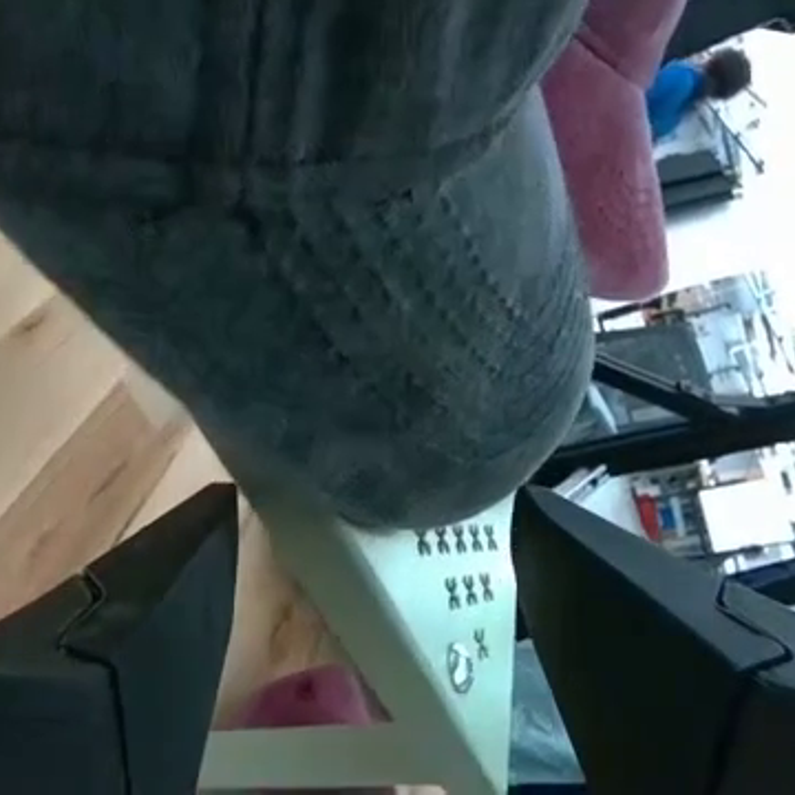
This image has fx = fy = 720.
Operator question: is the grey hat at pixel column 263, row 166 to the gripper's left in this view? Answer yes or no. Yes
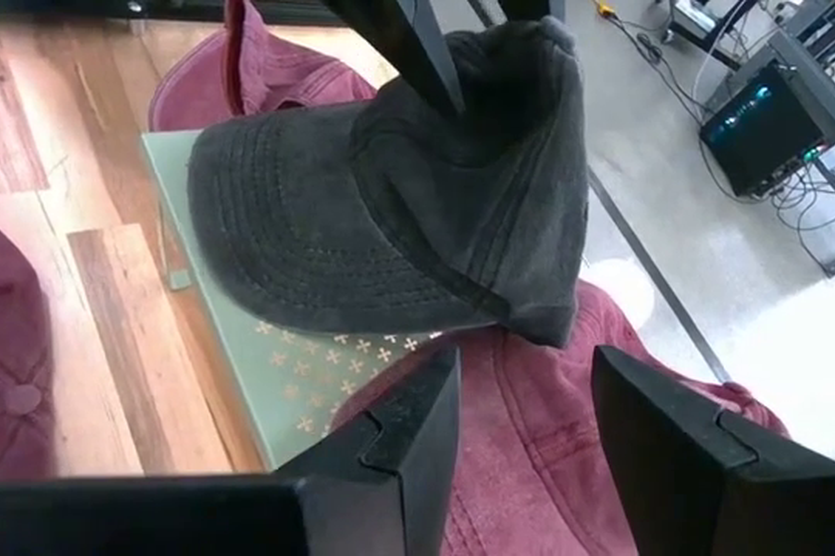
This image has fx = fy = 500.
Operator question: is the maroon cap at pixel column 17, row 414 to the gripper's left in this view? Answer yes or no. Yes
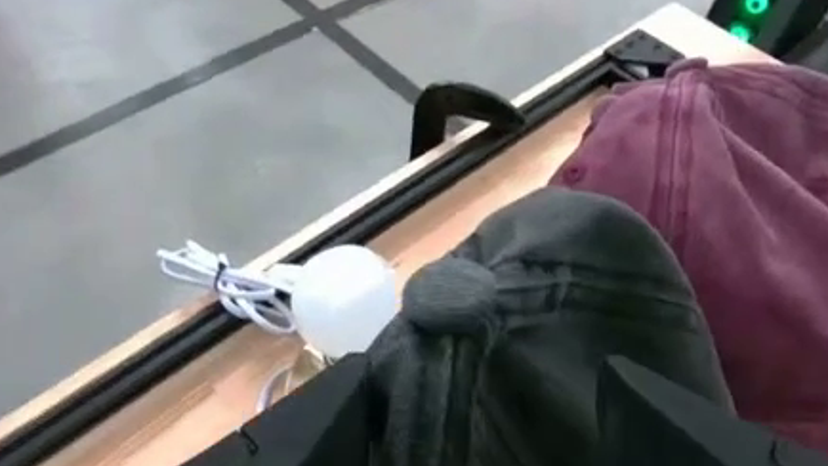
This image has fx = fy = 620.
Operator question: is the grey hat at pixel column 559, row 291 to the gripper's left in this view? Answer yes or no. No
